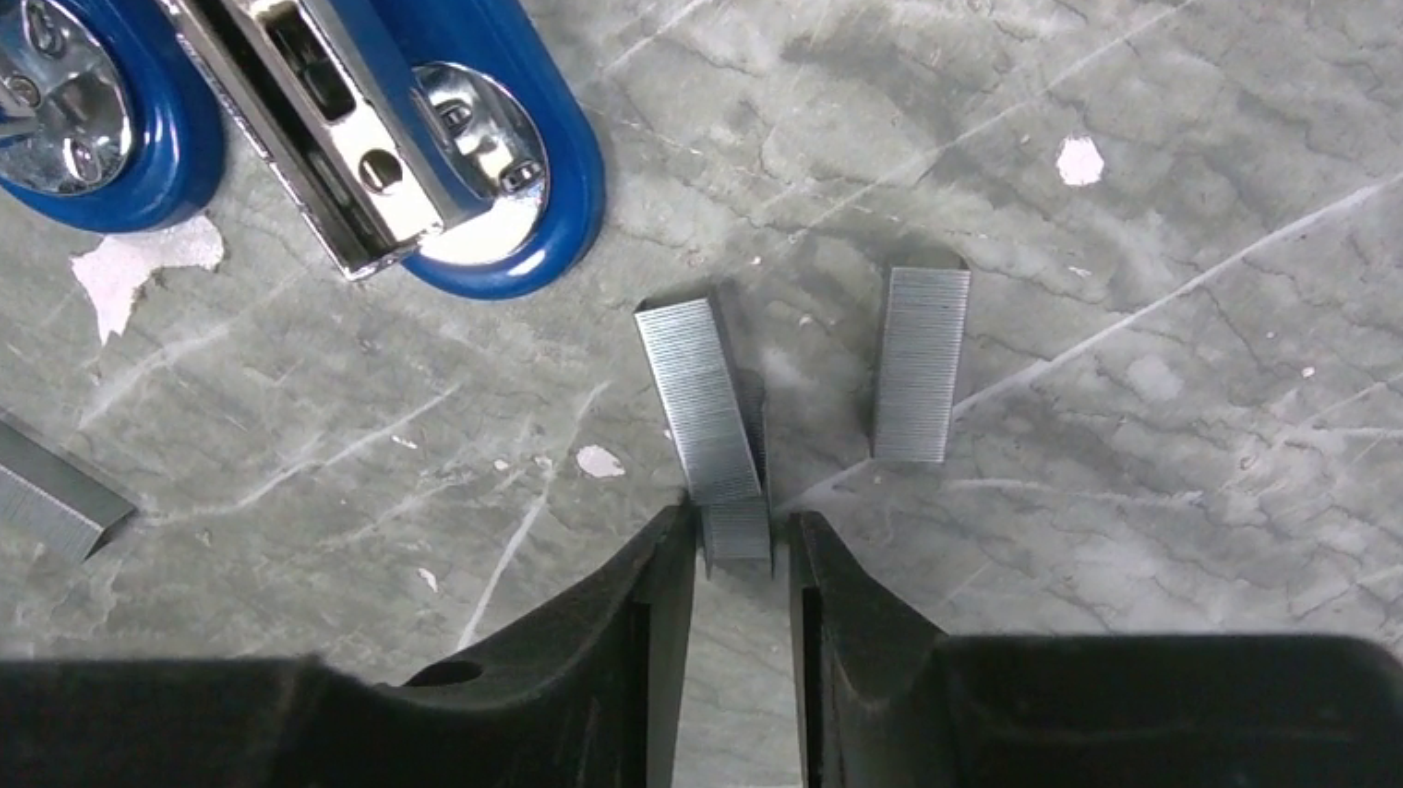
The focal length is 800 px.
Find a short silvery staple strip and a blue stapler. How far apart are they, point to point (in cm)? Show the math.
Short silvery staple strip: pixel (916, 349), depth ≈ 12.7 cm
Blue stapler: pixel (395, 96), depth ≈ 9.6 cm
Offset in the image plane ≈ 7.3 cm
Depth offset = 12.7 - 9.6 = 3.1 cm
Total distance = sqrt(offset in the image plane^2 + depth offset^2) = sqrt(7.3^2 + 3.1^2) = 7.9 cm
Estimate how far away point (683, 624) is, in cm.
15.0
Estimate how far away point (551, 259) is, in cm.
12.3
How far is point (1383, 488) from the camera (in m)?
0.144
